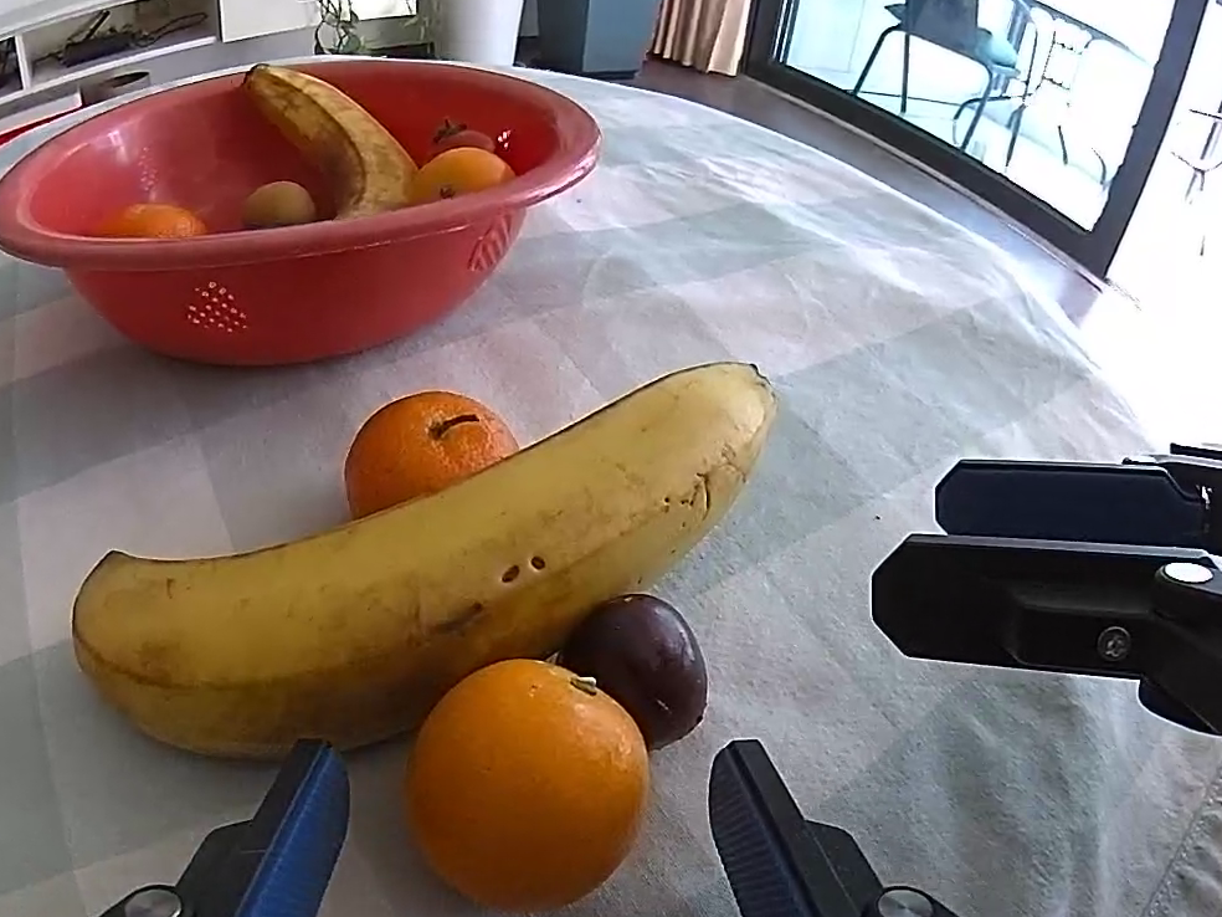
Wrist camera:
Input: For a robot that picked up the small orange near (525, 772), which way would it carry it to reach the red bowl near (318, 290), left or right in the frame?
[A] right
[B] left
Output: [B]
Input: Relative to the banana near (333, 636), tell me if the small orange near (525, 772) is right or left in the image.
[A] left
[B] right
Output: [B]
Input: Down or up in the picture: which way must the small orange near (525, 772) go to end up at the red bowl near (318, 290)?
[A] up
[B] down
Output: [A]
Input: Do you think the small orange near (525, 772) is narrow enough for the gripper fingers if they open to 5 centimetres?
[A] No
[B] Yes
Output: [B]
